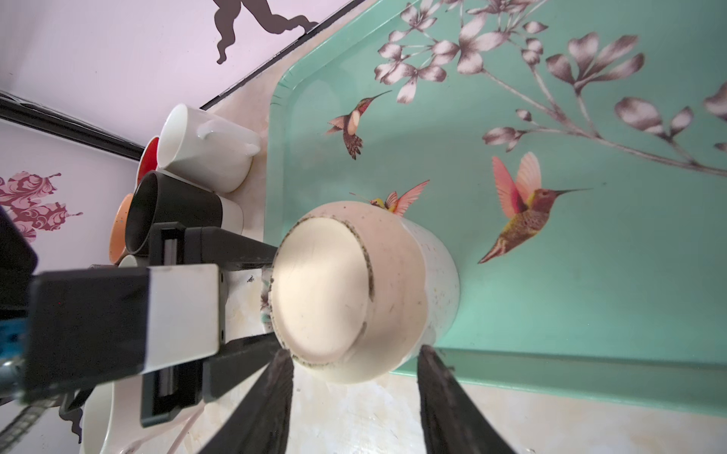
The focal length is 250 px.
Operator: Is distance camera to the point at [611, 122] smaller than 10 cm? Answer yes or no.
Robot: no
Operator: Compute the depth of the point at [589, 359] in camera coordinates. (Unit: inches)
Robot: 5.2 in
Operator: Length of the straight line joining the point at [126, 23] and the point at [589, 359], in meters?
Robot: 0.618 m
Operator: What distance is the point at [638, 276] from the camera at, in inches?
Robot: 5.0 in
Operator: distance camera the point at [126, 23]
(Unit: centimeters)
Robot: 37.5 cm
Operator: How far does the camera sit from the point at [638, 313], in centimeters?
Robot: 12.5 cm
